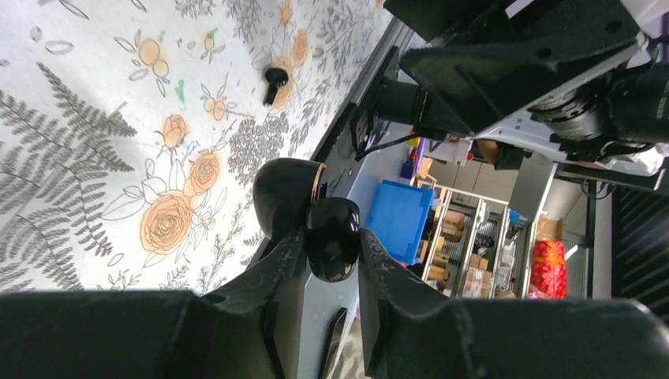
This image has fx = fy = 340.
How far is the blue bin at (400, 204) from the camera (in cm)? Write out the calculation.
Real size ≈ 11.2 cm
Edge pixels: (370, 212), (423, 228)
Size in the image = √((423 − 370)² + (228 − 212)²) = 55 px
Distance = focal length × real size / size in the image = 340 × 11.2 / 55 = 69.2 cm
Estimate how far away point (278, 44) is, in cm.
27.0
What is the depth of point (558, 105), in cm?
25.7
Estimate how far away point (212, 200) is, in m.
0.243
